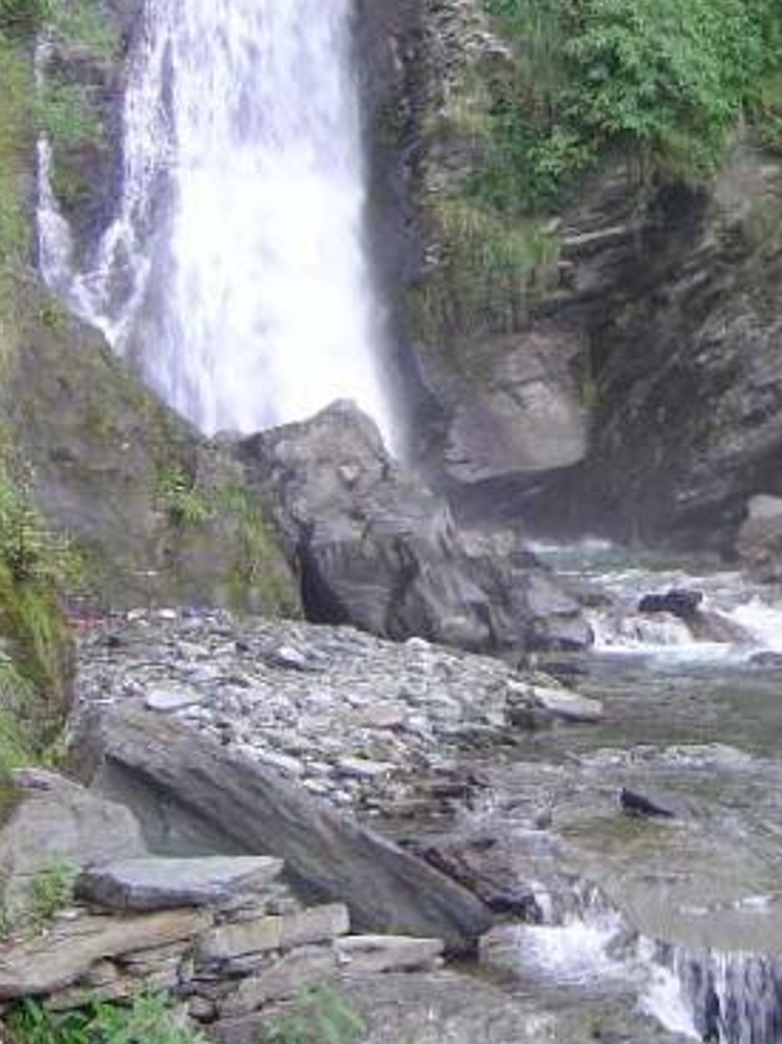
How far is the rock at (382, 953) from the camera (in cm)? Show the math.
Opposite edges: (335, 953), (444, 953)
True size ≈ 32.4 cm
Size in pixels = 444 - 335 = 109 px
Focal length ≈ 1980 px
Distance from the camera = focal length * true size / size in pixels = 1980 * 32.4 / 109 = 588.6 cm
